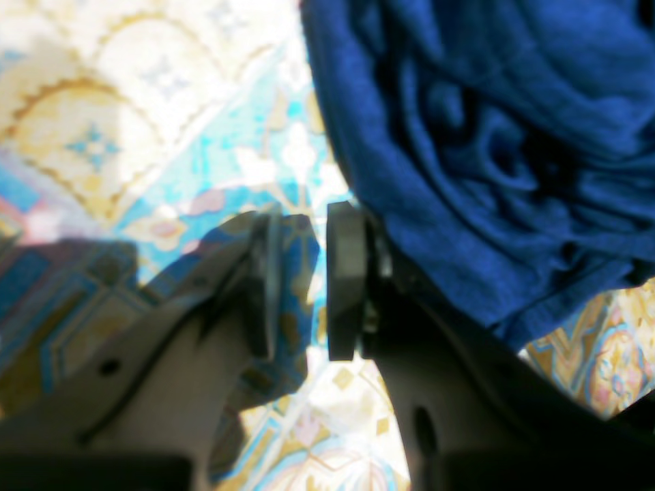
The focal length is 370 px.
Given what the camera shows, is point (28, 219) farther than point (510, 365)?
Yes

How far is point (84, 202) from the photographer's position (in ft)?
0.323

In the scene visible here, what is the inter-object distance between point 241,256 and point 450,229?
8.2 centimetres

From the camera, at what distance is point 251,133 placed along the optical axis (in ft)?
0.398

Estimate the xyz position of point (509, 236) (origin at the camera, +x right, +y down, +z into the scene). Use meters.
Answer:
(0.073, -0.003, 0.150)

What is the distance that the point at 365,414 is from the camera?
15.3 cm

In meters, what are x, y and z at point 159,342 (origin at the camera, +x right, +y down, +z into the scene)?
(-0.030, 0.017, 0.064)

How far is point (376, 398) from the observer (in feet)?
0.510

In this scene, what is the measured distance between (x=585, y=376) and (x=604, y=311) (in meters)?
0.046

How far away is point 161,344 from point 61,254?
5.5 centimetres

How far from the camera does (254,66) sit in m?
0.120

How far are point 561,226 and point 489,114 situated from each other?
6.6cm

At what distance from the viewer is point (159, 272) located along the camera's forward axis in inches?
4.31

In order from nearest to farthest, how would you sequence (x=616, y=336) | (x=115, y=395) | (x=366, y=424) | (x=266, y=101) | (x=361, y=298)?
(x=115, y=395), (x=361, y=298), (x=266, y=101), (x=366, y=424), (x=616, y=336)

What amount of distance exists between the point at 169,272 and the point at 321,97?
0.080 m

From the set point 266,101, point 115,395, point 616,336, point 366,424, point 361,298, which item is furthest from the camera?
point 616,336

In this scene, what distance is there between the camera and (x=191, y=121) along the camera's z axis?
4.38 inches

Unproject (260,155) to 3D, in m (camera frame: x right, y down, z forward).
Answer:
(-0.022, -0.030, 0.123)

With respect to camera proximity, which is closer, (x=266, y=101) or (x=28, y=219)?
(x=28, y=219)

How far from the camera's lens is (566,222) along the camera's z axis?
0.566ft

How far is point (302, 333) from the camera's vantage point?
0.444 feet

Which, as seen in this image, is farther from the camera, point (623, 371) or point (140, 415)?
point (623, 371)

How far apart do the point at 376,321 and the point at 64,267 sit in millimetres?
84
